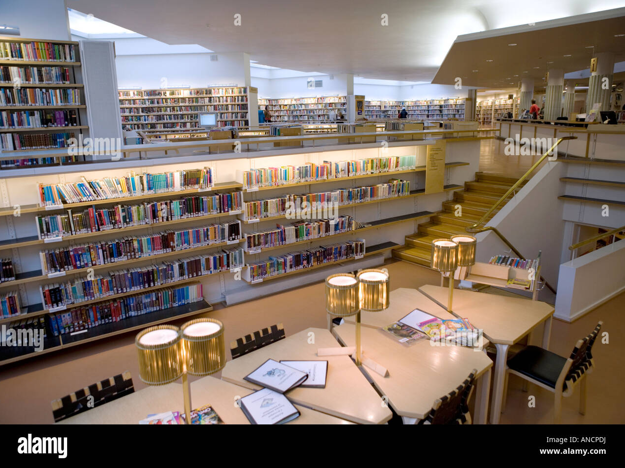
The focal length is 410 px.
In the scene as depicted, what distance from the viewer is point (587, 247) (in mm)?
9724

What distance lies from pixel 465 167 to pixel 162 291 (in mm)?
6538

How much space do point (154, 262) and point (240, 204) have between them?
4.33 ft

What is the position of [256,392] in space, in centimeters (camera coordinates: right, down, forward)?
(-34, 97, 248)

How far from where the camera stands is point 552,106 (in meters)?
14.4

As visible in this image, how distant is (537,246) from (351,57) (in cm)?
932

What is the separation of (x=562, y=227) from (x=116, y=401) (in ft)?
26.4

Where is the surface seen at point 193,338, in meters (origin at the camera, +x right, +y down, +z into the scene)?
(-0.56, 0.49, 1.91)

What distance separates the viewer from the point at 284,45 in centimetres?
1150

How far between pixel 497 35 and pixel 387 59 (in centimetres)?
686

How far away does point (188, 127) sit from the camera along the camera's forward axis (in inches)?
522

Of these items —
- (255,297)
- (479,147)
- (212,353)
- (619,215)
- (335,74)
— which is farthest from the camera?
(335,74)

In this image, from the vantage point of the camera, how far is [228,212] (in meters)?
5.33

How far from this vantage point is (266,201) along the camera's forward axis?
566 centimetres

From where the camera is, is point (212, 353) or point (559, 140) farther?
point (559, 140)

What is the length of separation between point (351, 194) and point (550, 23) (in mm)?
4777

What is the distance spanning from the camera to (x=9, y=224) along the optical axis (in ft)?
14.2

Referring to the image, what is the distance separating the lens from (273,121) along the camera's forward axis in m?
19.0

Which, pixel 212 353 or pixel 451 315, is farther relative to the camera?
pixel 451 315

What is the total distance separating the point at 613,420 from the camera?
3.38 m

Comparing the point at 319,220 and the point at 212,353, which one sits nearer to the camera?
the point at 212,353

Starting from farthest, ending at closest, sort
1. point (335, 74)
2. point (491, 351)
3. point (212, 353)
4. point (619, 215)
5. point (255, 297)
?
1. point (335, 74)
2. point (619, 215)
3. point (255, 297)
4. point (491, 351)
5. point (212, 353)

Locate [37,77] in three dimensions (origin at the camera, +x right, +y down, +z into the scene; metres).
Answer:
(-4.30, -2.45, 6.36)
